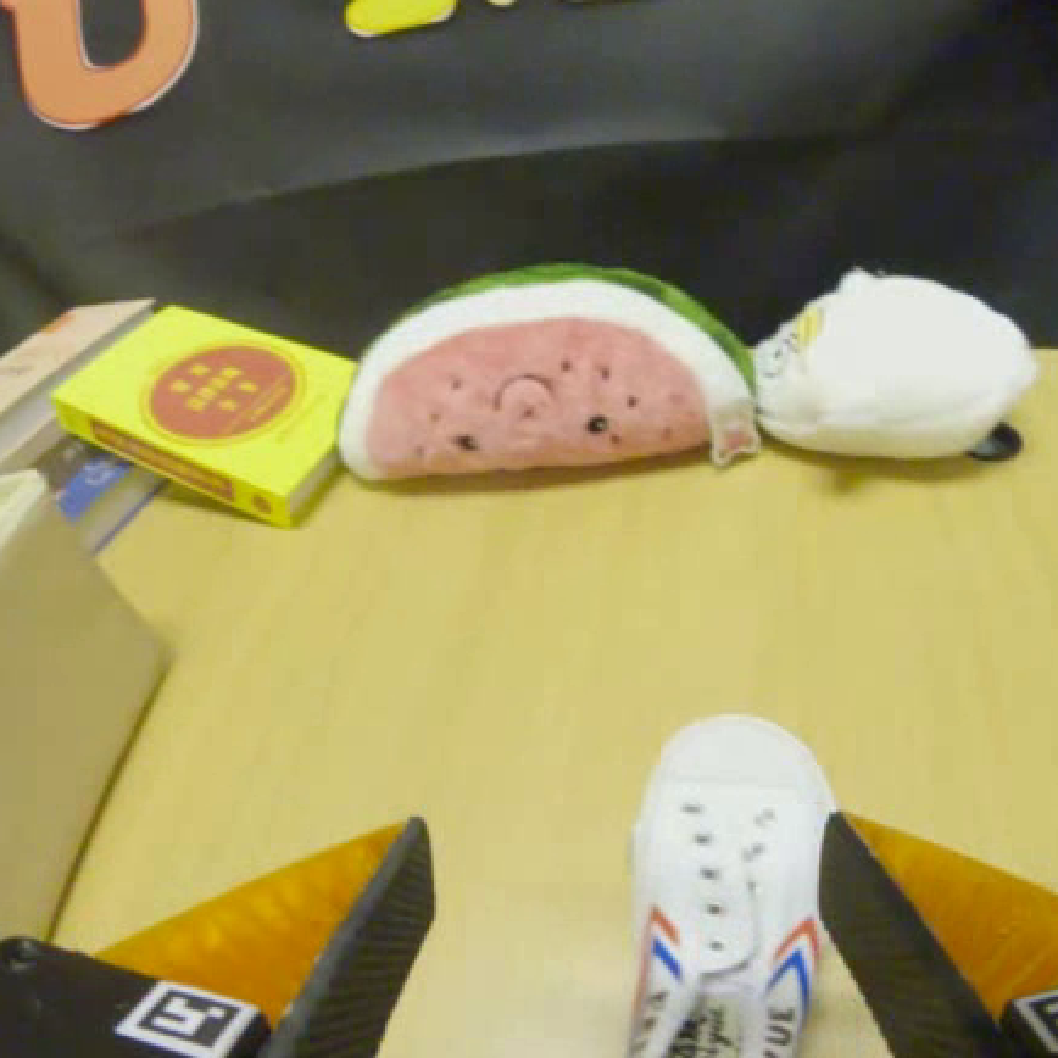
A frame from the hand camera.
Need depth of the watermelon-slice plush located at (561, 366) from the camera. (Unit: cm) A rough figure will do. About 50 cm.
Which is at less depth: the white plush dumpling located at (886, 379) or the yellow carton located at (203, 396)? That would be the white plush dumpling.
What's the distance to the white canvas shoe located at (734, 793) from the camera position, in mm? It's roughly 273 mm from the lens.
